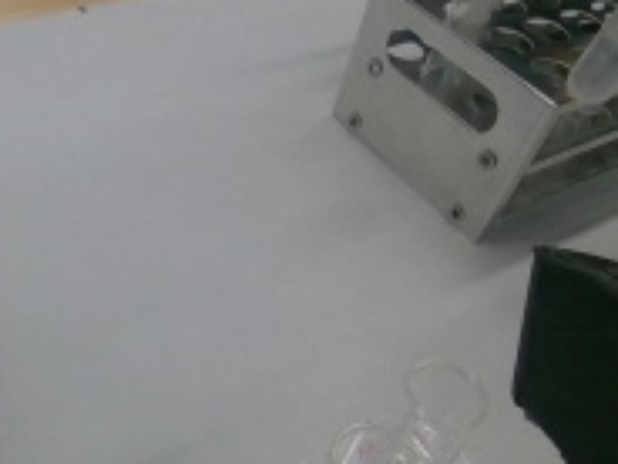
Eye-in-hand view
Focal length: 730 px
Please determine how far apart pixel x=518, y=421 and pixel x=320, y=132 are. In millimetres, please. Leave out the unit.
169
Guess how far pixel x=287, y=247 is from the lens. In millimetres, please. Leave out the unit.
308
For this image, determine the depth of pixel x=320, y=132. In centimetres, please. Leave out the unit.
37.2
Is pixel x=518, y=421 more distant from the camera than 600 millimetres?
nope
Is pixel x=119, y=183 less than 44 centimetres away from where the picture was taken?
yep
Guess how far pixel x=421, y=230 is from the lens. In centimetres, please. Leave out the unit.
33.7
